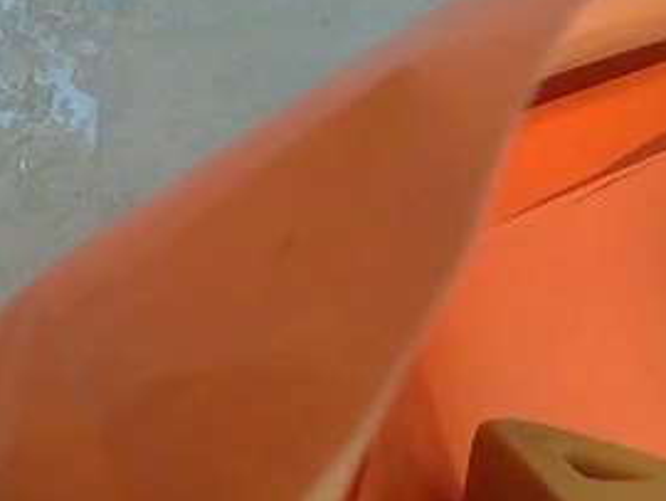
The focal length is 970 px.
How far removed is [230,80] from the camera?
0.28m

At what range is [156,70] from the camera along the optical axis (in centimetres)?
26.5

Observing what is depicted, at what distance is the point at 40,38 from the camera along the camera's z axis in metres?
0.25

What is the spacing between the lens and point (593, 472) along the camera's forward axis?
0.295 ft

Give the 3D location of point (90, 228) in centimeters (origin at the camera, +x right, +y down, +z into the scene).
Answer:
(-6.3, -0.5, 24.5)

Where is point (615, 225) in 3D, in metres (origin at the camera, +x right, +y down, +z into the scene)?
(0.035, -0.004, 0.130)

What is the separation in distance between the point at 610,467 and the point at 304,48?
0.734 feet

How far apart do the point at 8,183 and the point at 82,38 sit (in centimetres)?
4.8

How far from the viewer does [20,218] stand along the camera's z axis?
235 millimetres

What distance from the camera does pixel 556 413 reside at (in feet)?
0.39

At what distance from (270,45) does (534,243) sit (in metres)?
0.18

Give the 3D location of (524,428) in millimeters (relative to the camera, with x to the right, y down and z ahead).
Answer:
(17, 16, 96)

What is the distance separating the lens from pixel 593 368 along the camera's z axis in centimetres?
12.5

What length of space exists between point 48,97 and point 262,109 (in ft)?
0.22

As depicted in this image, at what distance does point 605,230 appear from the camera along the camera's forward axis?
0.13 meters

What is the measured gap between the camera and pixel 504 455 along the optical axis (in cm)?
9.3
